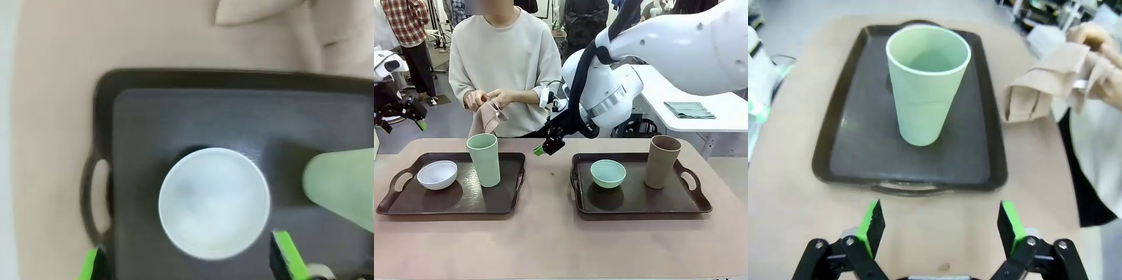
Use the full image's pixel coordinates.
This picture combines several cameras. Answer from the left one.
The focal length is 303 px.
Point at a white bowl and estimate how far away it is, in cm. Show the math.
Position in the image: (214, 203)
Edge pixels: (158, 204), (269, 204)
Span in the image = 269 - 158 = 111 px
Actual span ≈ 12.8 cm
Depth = focal length · actual span / span in the image = 303 · 12.8 / 111 = 34.9 cm
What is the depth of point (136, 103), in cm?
35.7
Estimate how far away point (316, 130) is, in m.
0.389
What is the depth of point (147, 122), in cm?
35.8
